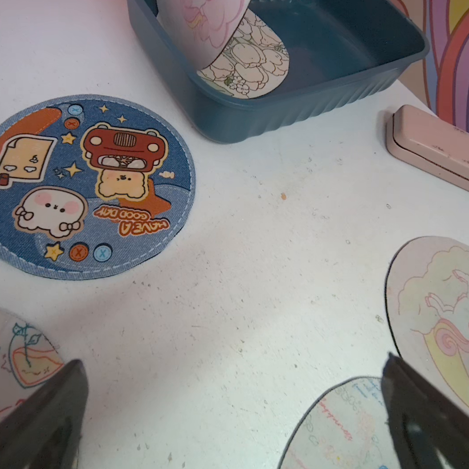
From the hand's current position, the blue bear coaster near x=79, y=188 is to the left.
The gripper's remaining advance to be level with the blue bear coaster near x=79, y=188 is 6.8in.
